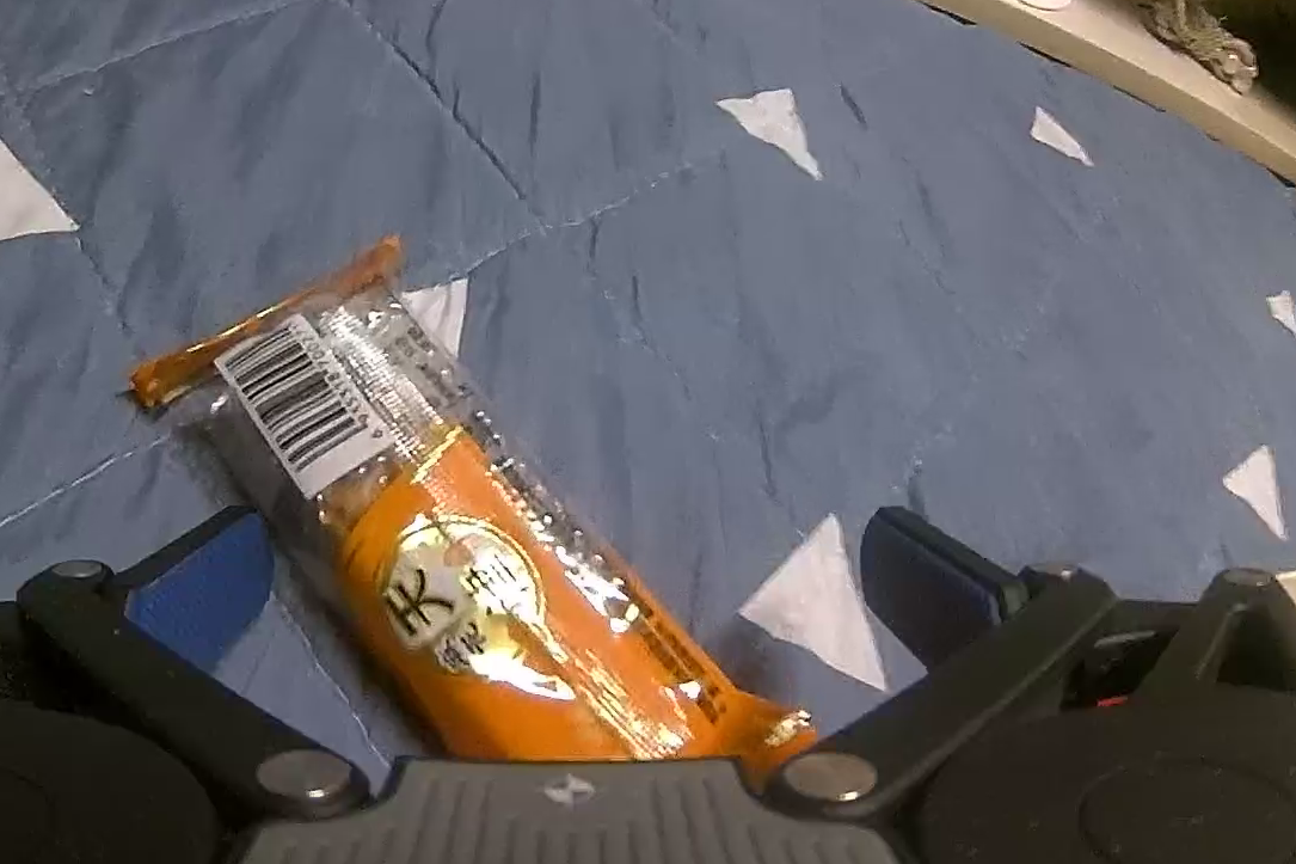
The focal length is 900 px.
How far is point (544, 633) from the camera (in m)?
0.14
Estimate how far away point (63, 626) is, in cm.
7.8
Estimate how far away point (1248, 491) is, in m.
0.25
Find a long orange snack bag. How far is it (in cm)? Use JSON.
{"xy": [524, 639], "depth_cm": 13.5}
